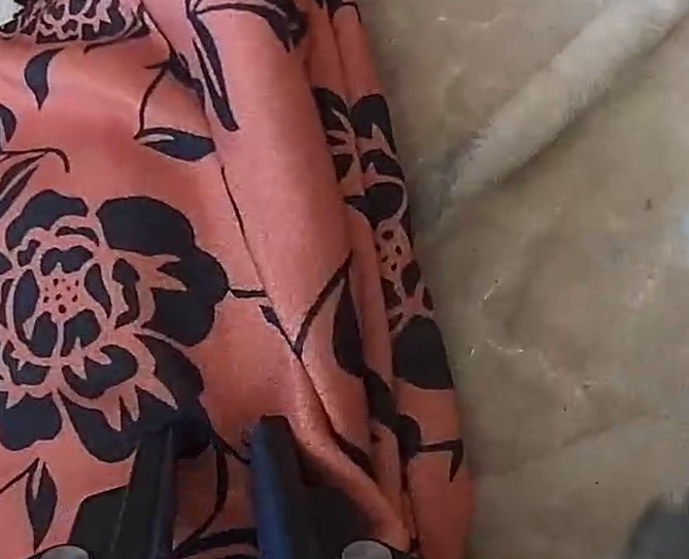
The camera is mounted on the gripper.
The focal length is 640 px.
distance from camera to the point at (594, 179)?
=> 5.3 in
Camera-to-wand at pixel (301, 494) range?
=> no wand visible
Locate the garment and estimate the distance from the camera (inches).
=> (95, 216), 5.4 in
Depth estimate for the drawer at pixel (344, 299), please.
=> not in the image
